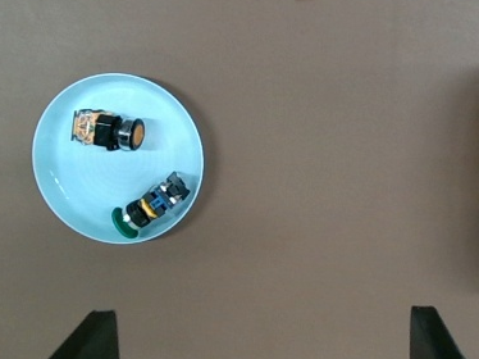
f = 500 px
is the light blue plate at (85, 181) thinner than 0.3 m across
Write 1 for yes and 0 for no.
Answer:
1
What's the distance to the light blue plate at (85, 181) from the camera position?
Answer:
0.548 m
